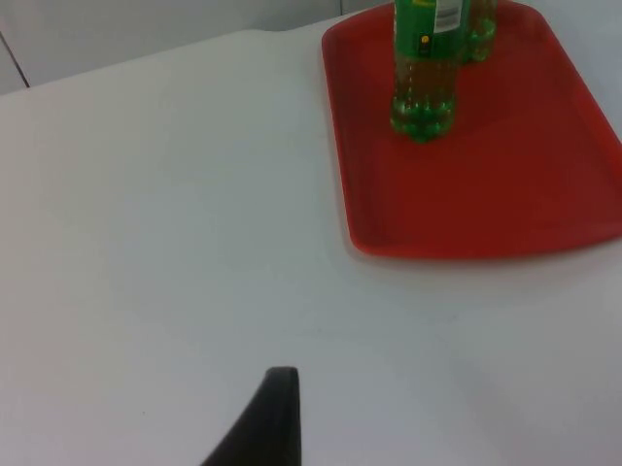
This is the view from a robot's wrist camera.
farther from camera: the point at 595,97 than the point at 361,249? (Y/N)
Y
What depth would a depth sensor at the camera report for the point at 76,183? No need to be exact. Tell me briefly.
23 inches.
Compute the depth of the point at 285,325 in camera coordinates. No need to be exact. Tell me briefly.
About 18 inches from the camera.
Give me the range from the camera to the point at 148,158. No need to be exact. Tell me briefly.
Maybe 24 inches.
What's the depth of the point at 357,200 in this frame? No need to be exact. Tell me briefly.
Close to 21 inches.
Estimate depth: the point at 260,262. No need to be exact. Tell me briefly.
I'd estimate 20 inches.
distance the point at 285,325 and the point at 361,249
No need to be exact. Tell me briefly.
I'd say 4 inches.
